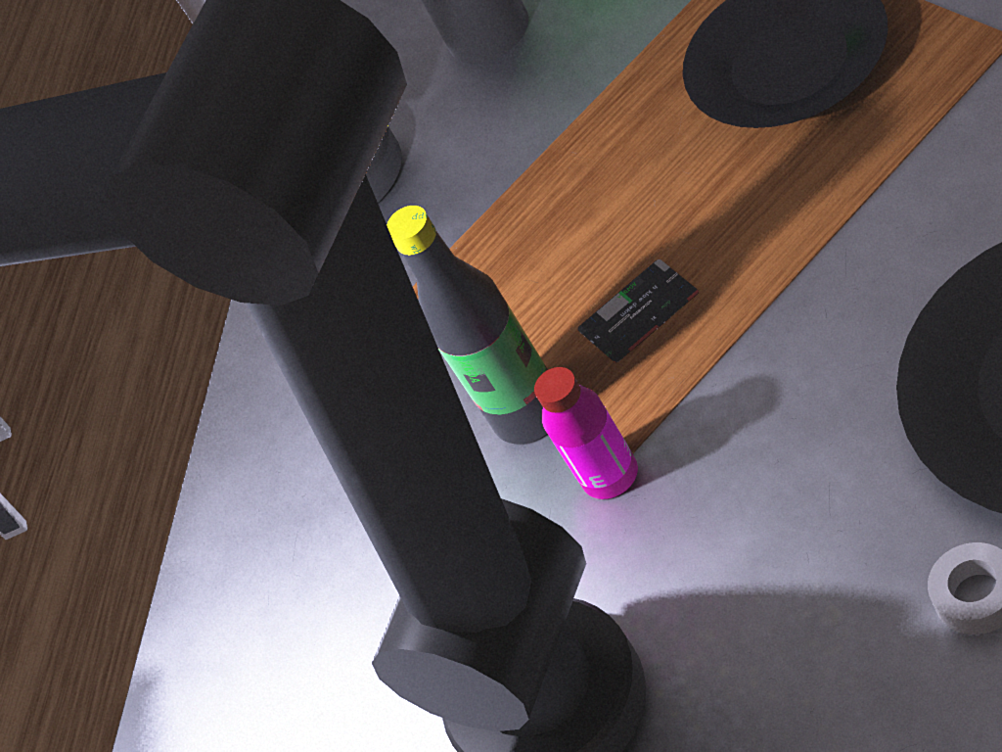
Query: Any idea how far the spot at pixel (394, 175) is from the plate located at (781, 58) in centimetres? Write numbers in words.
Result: thirty-four centimetres
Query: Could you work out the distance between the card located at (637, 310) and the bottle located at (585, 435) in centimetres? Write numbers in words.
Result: eighteen centimetres
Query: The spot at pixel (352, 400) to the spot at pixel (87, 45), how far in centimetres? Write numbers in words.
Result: two hundred thirty-eight centimetres
